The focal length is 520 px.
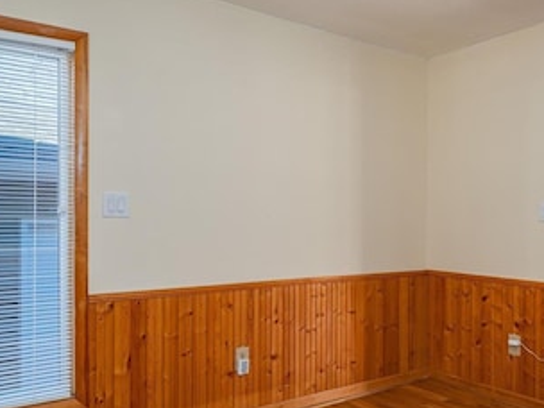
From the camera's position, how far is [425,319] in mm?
3997

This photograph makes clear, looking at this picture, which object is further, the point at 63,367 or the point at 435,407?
the point at 435,407

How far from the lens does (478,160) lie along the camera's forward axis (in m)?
3.67

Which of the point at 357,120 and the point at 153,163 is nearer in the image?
the point at 153,163

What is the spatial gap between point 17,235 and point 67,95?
75cm

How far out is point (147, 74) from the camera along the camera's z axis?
3013 mm

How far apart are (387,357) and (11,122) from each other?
2828mm

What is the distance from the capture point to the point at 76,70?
112 inches

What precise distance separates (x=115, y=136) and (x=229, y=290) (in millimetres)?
1084

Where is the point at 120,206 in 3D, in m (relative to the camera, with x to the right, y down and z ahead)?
(-0.78, 0.02, 2.90)

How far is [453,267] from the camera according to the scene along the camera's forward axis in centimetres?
384

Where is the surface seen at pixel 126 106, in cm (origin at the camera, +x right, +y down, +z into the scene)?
(-75, -51, 294)

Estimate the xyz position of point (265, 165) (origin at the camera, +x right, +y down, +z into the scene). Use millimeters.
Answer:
(-20, -240, 3354)

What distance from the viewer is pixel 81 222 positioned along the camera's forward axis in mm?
2813

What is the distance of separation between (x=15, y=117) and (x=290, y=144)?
60.3 inches

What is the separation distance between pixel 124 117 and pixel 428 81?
242 cm

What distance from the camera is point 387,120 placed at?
3.89m

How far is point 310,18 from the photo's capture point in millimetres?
3430

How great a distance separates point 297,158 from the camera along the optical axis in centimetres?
348

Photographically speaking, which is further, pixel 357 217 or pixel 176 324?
pixel 357 217

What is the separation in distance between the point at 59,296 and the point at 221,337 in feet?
2.97
